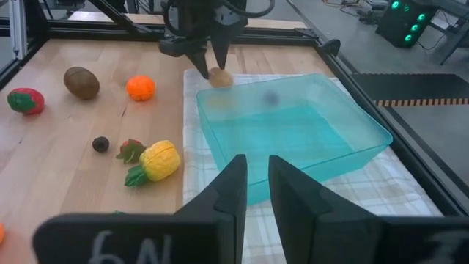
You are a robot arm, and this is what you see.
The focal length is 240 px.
[request] How long is a straight line from the fingertips to the teal tupperware?
1: 0.164 m
2: 0.110 m
3: 0.369 m
4: 0.246 m
[reply] 3
